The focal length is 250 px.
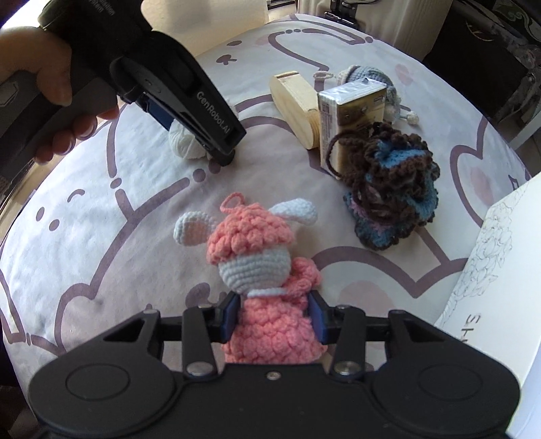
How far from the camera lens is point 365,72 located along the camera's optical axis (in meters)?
0.202

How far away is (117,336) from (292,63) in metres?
0.334

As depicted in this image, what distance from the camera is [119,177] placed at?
215 mm

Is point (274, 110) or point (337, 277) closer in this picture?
point (337, 277)

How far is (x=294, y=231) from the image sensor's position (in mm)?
195

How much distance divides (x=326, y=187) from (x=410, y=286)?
109 millimetres

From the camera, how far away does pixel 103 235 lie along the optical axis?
19.4cm

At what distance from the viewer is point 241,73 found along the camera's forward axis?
263mm

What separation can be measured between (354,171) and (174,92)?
12.5cm

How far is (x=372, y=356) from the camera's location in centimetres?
15.9

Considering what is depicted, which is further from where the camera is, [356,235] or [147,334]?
[356,235]

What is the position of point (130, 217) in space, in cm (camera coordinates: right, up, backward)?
(-13.0, 1.5, -19.9)

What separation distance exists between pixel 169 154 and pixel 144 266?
4.31 inches

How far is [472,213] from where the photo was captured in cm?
20.4

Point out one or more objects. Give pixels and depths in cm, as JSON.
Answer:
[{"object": "pink crochet doll", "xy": [250, 243], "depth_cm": 12.5}]

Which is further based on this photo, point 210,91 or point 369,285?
point 369,285

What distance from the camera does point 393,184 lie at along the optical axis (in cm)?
14.4

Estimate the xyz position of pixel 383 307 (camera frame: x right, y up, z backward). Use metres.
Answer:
(0.083, -0.057, -0.176)
